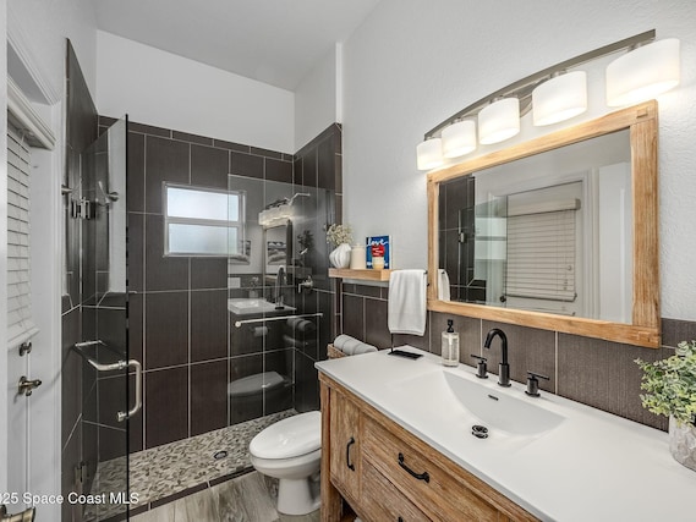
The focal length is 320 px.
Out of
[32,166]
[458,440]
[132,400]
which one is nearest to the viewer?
[458,440]

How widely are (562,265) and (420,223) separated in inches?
28.4

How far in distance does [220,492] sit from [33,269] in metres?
1.56

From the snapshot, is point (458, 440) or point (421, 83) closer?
point (458, 440)

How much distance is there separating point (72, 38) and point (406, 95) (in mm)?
1684

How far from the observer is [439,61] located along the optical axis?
5.00 feet

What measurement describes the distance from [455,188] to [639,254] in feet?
2.43

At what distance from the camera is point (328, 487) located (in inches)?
55.2

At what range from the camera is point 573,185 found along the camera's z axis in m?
1.03

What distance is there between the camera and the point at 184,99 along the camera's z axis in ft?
8.39

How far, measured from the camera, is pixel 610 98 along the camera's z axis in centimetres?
87

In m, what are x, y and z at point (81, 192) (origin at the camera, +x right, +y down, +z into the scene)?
(-1.34, -0.35, 1.71)

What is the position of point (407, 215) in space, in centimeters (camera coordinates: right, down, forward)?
(33, -25, 173)

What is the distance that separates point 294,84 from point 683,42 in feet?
8.82

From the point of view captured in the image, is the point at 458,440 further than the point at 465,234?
No

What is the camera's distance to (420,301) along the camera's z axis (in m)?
1.56

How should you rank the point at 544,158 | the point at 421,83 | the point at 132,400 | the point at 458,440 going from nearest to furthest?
the point at 458,440, the point at 544,158, the point at 421,83, the point at 132,400

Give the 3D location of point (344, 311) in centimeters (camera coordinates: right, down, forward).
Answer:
(-2, 35, 223)

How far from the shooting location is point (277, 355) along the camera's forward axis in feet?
7.72

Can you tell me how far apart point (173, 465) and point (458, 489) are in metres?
2.18

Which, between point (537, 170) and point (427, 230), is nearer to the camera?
point (537, 170)

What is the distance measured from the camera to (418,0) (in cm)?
163

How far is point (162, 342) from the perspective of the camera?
2.45 metres
